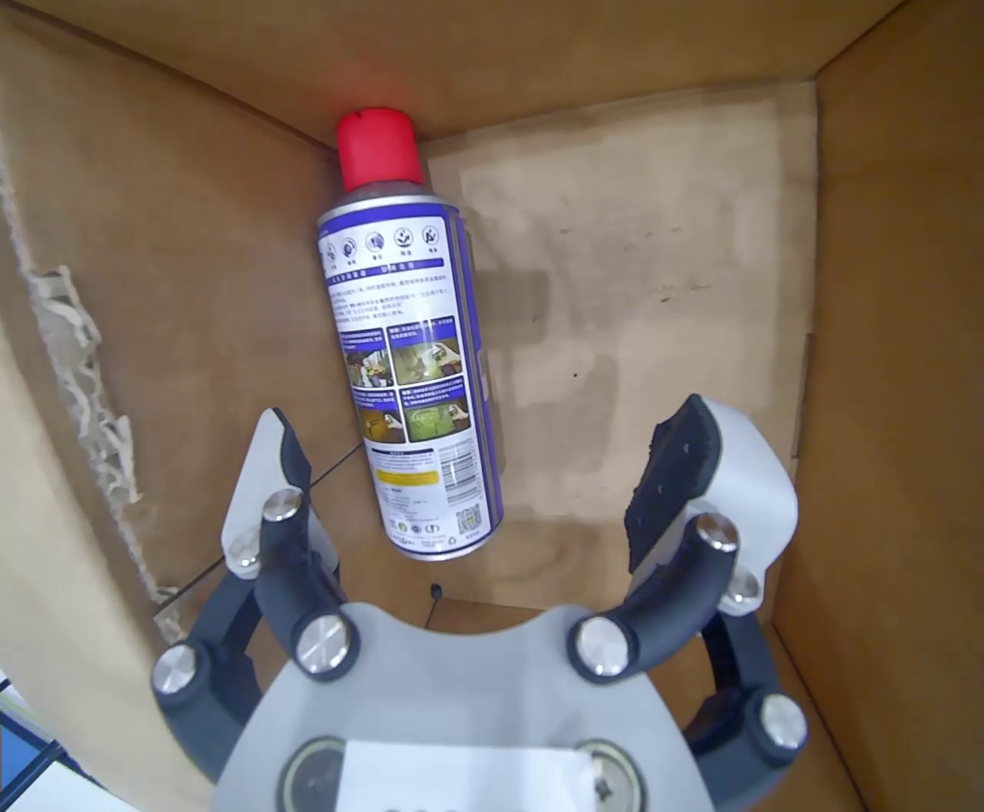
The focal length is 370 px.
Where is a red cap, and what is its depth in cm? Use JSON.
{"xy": [380, 147], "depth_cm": 14.5}
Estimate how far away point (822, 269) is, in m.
0.15
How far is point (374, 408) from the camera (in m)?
0.16
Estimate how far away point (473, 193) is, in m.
0.18
